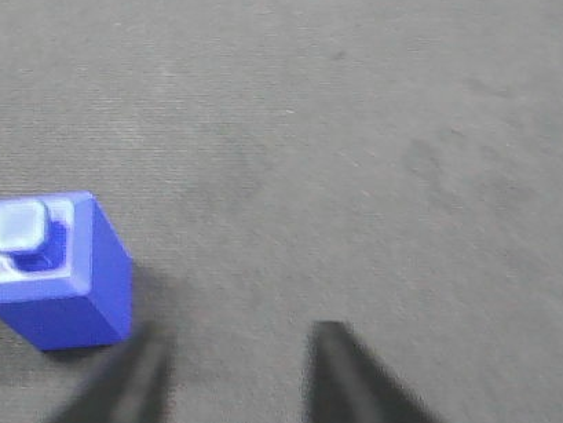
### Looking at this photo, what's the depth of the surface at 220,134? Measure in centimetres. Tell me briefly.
Around 37.2 cm.

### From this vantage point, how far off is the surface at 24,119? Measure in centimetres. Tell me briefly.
Roughly 38.1 cm from the viewpoint.

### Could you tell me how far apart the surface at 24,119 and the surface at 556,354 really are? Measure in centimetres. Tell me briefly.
Around 30.0 cm.

